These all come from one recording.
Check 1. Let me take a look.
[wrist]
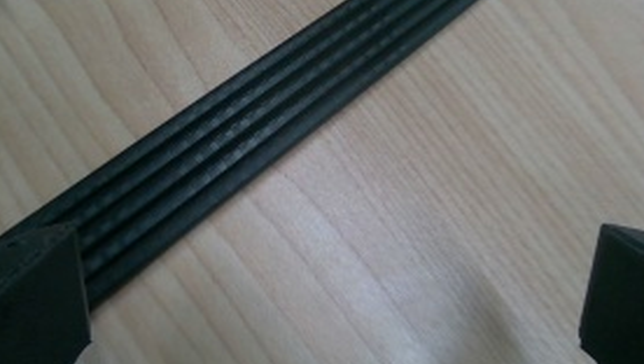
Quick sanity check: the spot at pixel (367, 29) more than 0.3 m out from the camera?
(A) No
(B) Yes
(A) No
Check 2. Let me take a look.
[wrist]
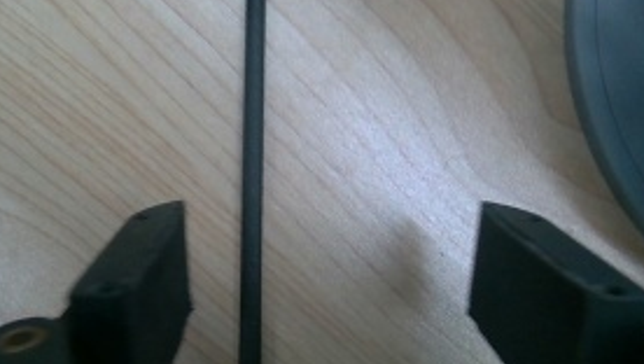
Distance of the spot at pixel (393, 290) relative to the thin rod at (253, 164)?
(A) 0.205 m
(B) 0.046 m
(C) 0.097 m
(B) 0.046 m
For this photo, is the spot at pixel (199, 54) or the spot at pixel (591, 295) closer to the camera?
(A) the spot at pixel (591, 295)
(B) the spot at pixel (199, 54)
(A) the spot at pixel (591, 295)
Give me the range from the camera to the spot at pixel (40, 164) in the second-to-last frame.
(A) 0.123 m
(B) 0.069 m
(A) 0.123 m
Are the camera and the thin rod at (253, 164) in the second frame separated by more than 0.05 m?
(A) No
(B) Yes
(B) Yes
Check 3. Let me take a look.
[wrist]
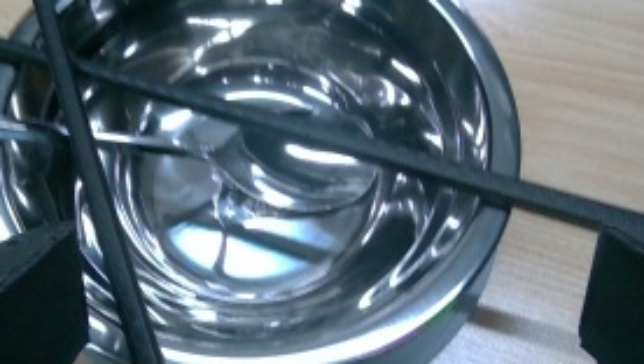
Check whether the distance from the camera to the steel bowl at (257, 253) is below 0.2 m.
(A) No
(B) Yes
(B) Yes
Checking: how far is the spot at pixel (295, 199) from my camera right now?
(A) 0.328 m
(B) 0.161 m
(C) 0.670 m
(B) 0.161 m
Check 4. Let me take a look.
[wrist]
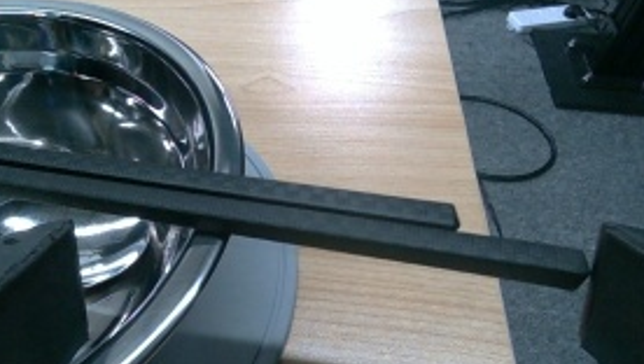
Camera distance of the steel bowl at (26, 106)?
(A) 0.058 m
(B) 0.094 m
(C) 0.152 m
(C) 0.152 m
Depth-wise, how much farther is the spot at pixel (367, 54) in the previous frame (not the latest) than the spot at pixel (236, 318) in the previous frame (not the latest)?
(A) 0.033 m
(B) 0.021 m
(A) 0.033 m
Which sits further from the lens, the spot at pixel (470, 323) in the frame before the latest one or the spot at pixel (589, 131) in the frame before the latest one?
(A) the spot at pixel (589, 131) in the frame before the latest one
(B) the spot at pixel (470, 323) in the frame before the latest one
(A) the spot at pixel (589, 131) in the frame before the latest one
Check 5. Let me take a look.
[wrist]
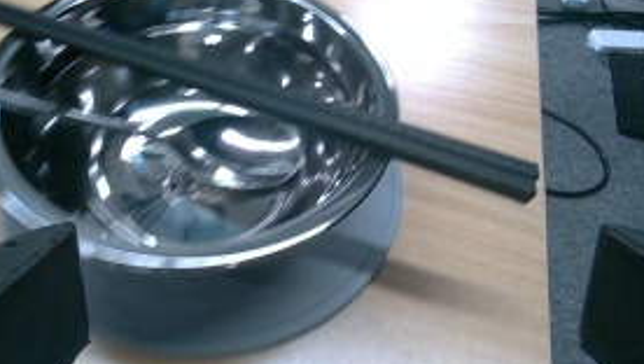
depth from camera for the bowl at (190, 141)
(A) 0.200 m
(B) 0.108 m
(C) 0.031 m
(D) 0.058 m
(A) 0.200 m
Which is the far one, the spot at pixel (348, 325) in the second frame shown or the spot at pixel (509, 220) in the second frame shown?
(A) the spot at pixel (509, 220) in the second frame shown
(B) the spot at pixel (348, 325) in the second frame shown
(B) the spot at pixel (348, 325) in the second frame shown
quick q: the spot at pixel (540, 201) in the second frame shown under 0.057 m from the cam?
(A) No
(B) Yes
(A) No
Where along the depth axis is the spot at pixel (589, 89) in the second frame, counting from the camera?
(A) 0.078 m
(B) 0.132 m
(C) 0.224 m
(B) 0.132 m
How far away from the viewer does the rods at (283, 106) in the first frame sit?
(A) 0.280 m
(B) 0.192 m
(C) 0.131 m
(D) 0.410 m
(C) 0.131 m
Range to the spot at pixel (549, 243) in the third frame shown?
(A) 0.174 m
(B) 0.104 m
(A) 0.174 m
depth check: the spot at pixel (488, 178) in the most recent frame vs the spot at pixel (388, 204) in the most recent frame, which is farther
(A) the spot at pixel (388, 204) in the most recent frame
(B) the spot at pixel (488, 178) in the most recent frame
(A) the spot at pixel (388, 204) in the most recent frame
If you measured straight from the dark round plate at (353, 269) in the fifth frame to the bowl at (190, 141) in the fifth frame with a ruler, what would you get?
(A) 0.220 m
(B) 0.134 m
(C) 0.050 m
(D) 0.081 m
(D) 0.081 m
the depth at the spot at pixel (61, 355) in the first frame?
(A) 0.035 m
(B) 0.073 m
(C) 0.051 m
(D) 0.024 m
(B) 0.073 m
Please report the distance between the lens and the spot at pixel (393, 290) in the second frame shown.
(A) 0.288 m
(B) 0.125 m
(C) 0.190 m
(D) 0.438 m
(B) 0.125 m
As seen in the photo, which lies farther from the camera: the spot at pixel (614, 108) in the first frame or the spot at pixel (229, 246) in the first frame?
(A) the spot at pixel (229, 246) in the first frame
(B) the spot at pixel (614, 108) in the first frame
(B) the spot at pixel (614, 108) in the first frame
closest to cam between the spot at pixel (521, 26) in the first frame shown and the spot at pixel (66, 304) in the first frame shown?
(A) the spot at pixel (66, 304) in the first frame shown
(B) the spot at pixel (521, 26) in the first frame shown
(A) the spot at pixel (66, 304) in the first frame shown
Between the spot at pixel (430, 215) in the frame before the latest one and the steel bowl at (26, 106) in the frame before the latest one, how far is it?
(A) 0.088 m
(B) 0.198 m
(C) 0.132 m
(C) 0.132 m
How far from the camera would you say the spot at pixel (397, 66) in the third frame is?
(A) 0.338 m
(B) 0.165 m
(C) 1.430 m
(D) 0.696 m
(B) 0.165 m
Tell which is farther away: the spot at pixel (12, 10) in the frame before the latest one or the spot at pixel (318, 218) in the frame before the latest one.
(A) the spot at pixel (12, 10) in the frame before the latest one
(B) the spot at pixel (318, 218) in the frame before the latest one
(A) the spot at pixel (12, 10) in the frame before the latest one
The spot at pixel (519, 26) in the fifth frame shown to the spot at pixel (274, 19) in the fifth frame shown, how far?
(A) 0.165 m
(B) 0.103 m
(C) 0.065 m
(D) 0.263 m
(A) 0.165 m
